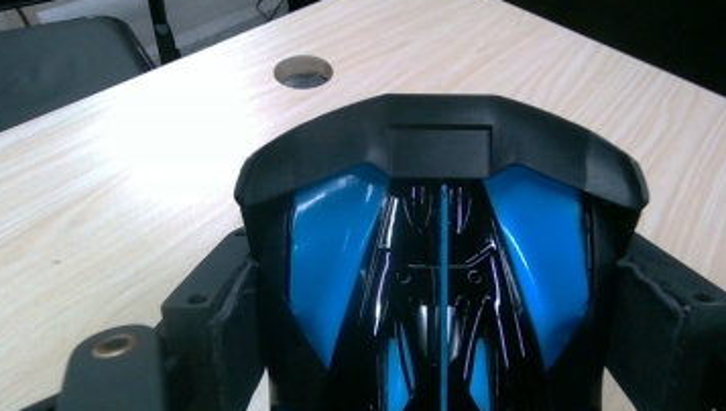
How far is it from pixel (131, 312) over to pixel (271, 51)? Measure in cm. Roughly 25.6 cm.
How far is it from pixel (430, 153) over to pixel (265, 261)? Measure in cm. Roughly 3.3 cm.
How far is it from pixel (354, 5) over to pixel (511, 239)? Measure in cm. Roughly 44.3 cm.
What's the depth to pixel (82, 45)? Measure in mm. Roughly 809 mm.
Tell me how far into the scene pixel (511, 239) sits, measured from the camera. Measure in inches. Roughly 2.7 in.
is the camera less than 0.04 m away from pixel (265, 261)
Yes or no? No.
